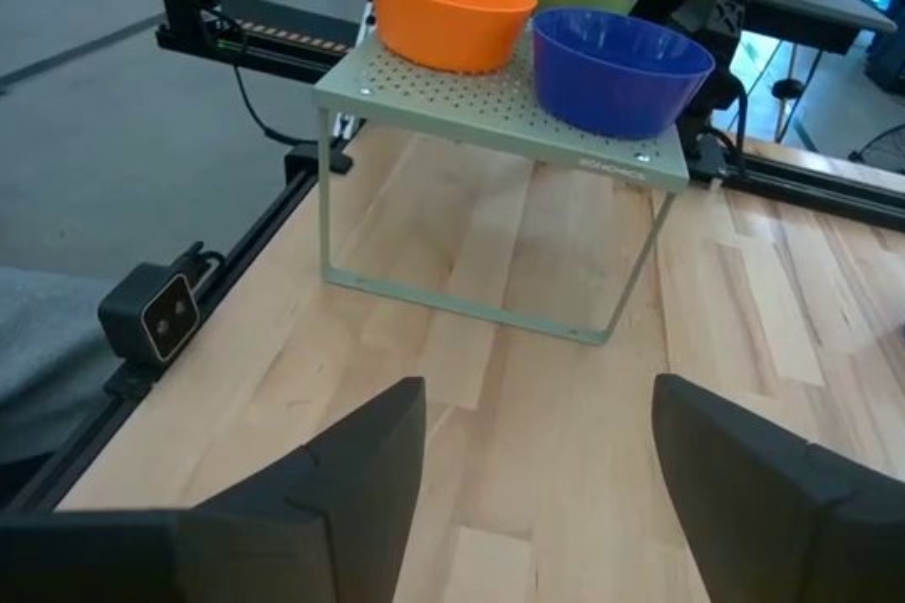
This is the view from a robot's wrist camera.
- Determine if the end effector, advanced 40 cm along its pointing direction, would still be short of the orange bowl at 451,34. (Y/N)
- N
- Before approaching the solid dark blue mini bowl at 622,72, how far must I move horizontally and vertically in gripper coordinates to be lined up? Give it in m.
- right by 0.062 m, then up by 0.072 m
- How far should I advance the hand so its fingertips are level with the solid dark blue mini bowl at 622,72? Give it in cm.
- 23.5 cm
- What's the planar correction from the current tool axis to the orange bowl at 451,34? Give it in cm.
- left by 3.8 cm, then up by 9.8 cm
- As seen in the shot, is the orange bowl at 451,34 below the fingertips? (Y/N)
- N
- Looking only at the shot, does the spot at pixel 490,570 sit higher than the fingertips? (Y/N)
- N
